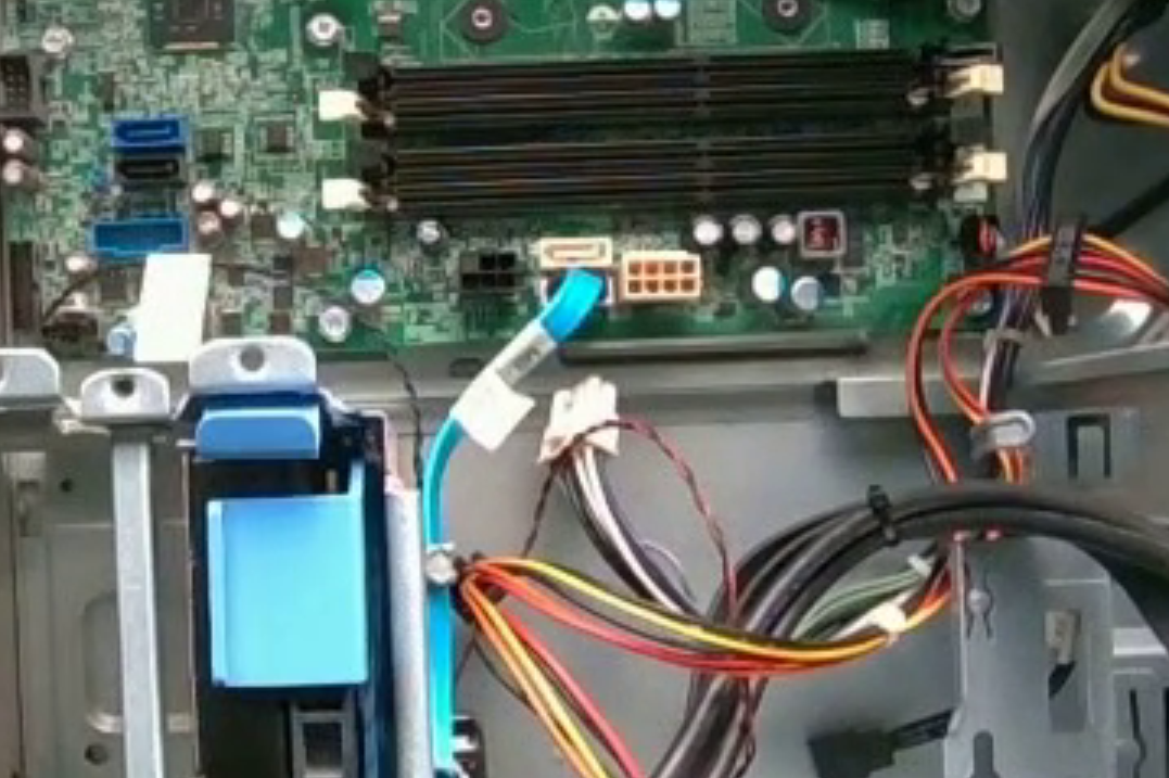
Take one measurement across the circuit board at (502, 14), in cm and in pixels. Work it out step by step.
Actual size ≈ 23.9 cm
Endpoints: (1, 14), (981, 14)
Size in the image = 981 − 1 = 980 px
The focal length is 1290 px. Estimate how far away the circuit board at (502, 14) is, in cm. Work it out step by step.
Distance = focal length × actual size / size in the image = 1290 × 23.9 / 980 = 31.5 cm
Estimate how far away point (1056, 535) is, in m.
0.249
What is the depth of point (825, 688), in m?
0.329
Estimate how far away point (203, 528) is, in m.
0.177
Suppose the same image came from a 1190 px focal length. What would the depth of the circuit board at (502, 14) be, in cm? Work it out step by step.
Distance = focal length × actual size / size in the image = 1190 × 23.9 / 980 = 29.0 cm
